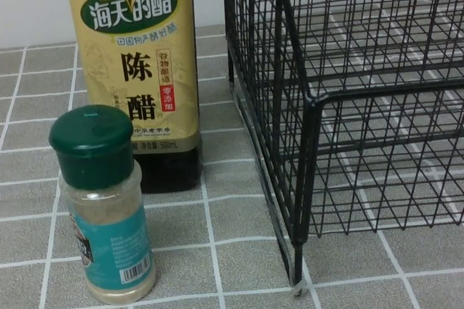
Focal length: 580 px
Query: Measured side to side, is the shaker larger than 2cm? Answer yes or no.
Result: yes
